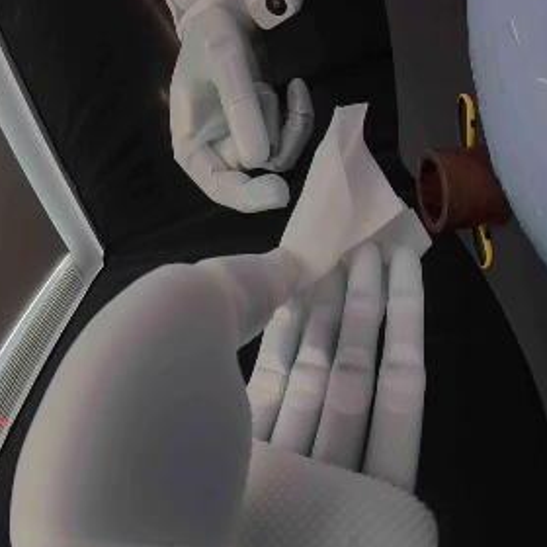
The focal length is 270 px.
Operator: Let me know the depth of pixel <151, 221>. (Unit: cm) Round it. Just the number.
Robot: 127
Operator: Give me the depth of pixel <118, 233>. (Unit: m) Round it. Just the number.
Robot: 1.32
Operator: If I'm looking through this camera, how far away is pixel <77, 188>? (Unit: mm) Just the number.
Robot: 1190
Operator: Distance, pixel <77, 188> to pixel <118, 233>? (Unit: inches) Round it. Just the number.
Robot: 13
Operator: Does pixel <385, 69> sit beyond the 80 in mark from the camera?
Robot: no
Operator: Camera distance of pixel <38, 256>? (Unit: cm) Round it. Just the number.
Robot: 95
